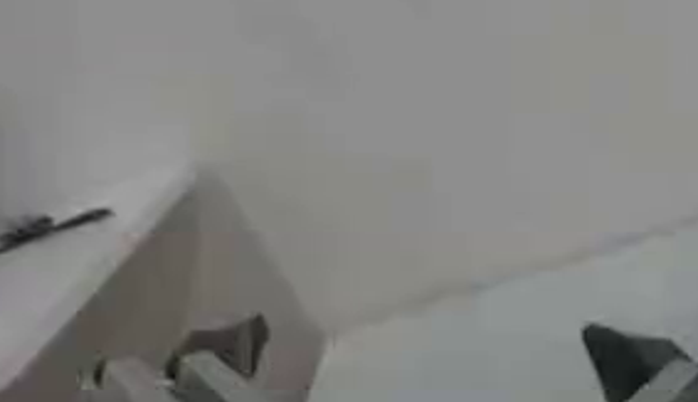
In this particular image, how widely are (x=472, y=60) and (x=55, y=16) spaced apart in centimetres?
38.5

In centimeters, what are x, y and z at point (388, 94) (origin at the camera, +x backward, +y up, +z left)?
(-72.8, 9.6, -3.7)

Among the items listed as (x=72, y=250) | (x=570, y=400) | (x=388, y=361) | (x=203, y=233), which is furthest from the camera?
(x=203, y=233)

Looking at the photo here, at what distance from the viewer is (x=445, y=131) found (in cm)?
73.1

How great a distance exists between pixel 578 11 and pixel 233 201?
0.362m

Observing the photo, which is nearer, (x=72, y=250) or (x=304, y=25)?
(x=72, y=250)

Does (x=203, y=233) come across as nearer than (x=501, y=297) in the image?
No

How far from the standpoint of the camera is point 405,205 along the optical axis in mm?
759

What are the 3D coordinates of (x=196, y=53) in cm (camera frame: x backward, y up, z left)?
(-74.5, 13.6, 13.8)

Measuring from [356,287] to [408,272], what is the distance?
5.3 centimetres

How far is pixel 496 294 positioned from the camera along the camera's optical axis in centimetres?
74.4

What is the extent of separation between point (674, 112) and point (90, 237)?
0.498m

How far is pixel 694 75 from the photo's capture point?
0.681 metres

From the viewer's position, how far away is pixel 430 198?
75.3cm

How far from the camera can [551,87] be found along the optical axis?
2.307 ft

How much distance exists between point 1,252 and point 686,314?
21.86 inches

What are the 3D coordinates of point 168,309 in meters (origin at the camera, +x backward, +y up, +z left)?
(-0.832, -0.107, 0.177)

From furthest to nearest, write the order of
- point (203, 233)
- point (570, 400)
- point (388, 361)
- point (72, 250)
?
point (203, 233) → point (388, 361) → point (72, 250) → point (570, 400)

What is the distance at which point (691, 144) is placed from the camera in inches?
27.59

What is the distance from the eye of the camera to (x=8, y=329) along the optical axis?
1.679 feet

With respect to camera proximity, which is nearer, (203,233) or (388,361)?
(388,361)

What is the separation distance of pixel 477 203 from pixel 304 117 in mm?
177

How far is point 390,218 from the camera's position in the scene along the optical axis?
76.6 centimetres
